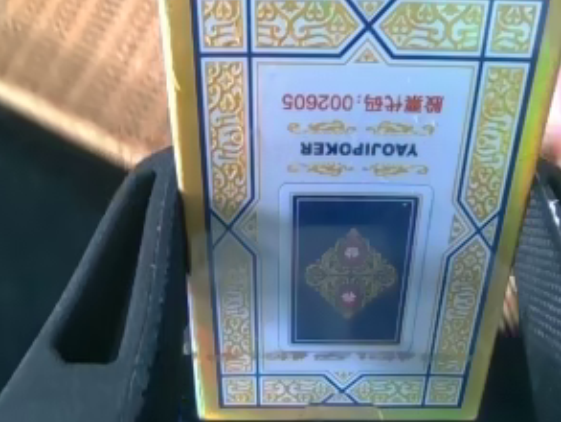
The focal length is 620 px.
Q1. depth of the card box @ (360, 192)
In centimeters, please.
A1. Depth: 11.8 cm.

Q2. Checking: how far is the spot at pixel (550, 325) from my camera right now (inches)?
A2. It's roughly 4.3 in from the lens.

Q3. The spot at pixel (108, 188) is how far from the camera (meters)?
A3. 0.334 m.

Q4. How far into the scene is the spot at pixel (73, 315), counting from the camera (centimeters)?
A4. It's about 9.7 cm away.

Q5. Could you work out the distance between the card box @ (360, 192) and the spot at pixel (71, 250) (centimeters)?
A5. Approximately 25.0 cm.

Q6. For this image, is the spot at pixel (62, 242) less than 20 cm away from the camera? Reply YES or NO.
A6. NO

